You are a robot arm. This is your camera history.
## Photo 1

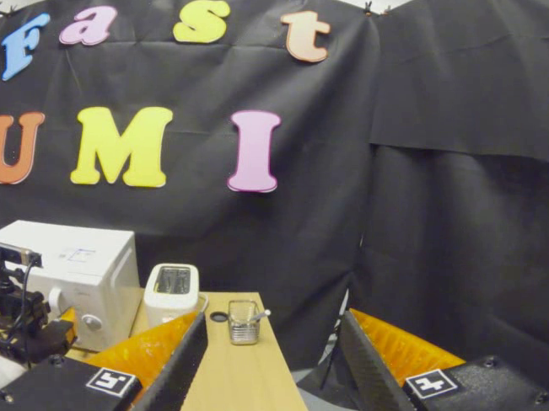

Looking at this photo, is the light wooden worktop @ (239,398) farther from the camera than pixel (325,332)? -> no
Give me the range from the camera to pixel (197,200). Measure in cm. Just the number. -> 90.1
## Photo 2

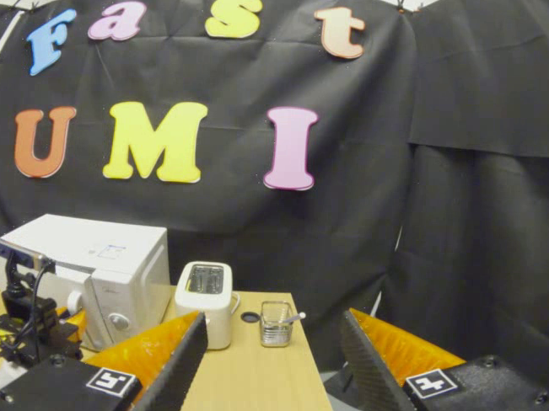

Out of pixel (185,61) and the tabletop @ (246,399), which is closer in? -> tabletop @ (246,399)
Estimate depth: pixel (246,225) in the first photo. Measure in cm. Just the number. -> 95.8
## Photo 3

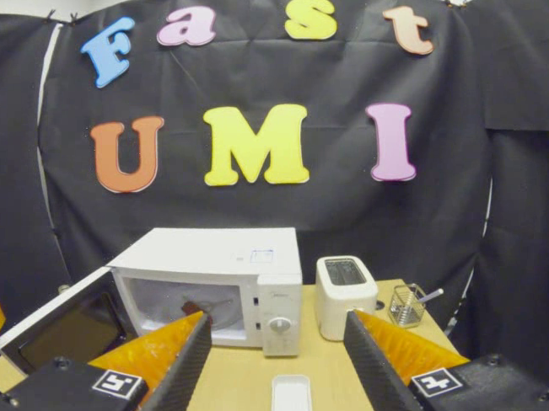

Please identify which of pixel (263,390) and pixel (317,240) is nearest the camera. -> pixel (263,390)
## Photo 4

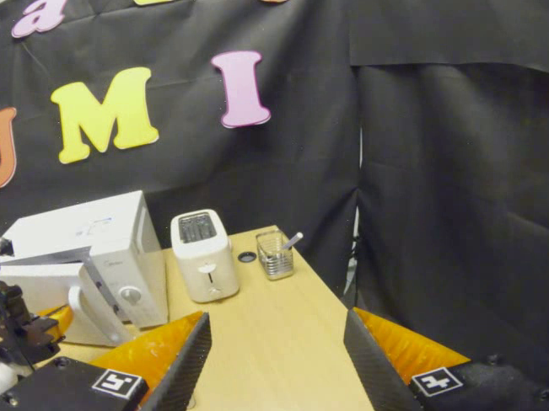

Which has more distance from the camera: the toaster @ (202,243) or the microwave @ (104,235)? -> toaster
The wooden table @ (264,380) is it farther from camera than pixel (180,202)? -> no
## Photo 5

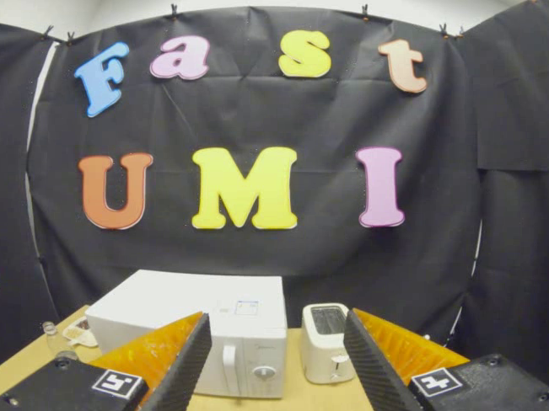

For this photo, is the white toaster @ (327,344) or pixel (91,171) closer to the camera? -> white toaster @ (327,344)
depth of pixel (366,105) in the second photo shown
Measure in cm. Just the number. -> 87.7
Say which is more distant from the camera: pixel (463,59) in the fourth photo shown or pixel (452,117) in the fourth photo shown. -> pixel (452,117) in the fourth photo shown
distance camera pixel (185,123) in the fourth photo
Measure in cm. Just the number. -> 82.8
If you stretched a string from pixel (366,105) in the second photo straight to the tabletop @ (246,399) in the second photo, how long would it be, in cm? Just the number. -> 106.1
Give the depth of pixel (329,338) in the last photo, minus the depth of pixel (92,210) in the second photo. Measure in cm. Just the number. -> -30.6
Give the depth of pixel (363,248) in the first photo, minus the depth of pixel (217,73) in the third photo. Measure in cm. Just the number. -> 15.8
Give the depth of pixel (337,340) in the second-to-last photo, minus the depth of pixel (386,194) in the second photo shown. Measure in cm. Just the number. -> -46.2
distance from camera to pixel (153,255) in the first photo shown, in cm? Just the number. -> 90.3
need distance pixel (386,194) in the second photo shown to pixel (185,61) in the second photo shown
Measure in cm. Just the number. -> 92.0
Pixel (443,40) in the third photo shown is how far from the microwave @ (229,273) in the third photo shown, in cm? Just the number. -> 125.2
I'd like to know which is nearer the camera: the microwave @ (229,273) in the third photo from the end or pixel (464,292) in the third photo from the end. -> microwave @ (229,273) in the third photo from the end
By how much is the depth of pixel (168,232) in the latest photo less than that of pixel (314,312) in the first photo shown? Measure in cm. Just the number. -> 20.7
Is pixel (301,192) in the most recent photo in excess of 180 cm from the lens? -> no
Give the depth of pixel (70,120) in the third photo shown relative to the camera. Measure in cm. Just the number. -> 85.4
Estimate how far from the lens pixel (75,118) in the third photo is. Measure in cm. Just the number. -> 85.4
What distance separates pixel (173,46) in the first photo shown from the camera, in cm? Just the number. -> 77.6
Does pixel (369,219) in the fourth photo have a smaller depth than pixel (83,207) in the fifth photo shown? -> no
